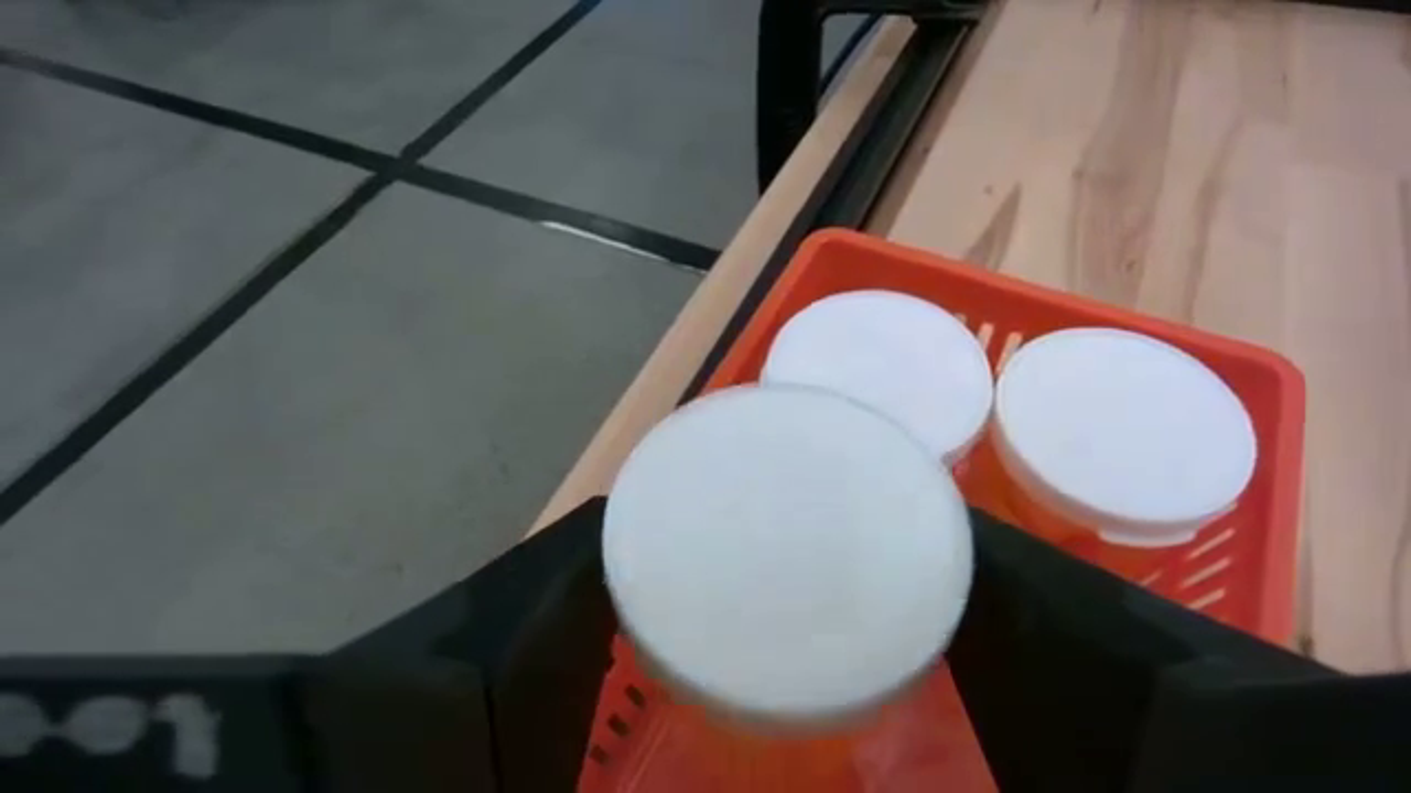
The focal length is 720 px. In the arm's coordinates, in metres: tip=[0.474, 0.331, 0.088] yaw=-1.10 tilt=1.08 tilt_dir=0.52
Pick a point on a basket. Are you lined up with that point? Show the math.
Basket: at (1226, 573)
Where the gripper would land if lowered straight down: (776, 530)
Offset right in the image: about 0.082 m
Offset up in the image: about 0.004 m
Image right, in the arm's axes = (cos(yaw), sin(yaw)) = (cos(-1.10), sin(-1.10)) = (0.454, -0.891)
Image up, in the arm's axes = (-sin(yaw), cos(yaw)) = (0.891, 0.454)
Move = offset right * image right + offset up * image up = 0.082 * (0.454, -0.891) + 0.004 * (0.891, 0.454) = (0.041, -0.071) m
New position = tip + move = (0.474, 0.331) + (0.041, -0.071) = (0.515, 0.260) m
Length of the move = sqrt(0.041^2 + (-0.071)^2) = 0.082 m
Lined up (within 0.02 m)? 0.082 >= 0.02, so no
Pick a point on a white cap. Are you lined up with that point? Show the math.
White cap: at (874, 344)
Where the gripper would land if lowered straight down: (776, 530)
Offset right in the image: about 0.022 m
Offset up in the image: about 0.045 m
Image right, in the arm's axes = (cos(yaw), sin(yaw)) = (cos(-1.10), sin(-1.10)) = (0.454, -0.891)
Image up, in the arm's axes = (-sin(yaw), cos(yaw)) = (0.891, 0.454)
Move = offset right * image right + offset up * image up = 0.022 * (0.454, -0.891) + 0.045 * (0.891, 0.454) = (0.050, 0.001) m
New position = tip + move = (0.474, 0.331) + (0.050, 0.001) = (0.524, 0.332) m
Length of the move = sqrt(0.050^2 + 0.001^2) = 0.050 m
Lined up (within 0.02 m)? 0.050 >= 0.02, so no
